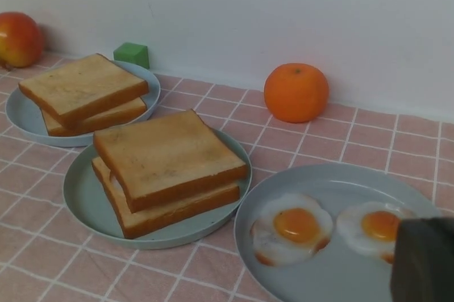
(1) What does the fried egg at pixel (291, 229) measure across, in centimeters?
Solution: around 7.7 cm
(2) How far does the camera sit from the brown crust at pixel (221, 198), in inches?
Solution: around 19.3 in
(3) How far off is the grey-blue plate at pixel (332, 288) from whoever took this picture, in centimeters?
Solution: around 41.5 cm
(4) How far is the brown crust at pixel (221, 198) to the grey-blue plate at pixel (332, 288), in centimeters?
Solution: around 13.3 cm
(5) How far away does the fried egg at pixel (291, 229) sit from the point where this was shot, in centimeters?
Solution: around 45.9 cm
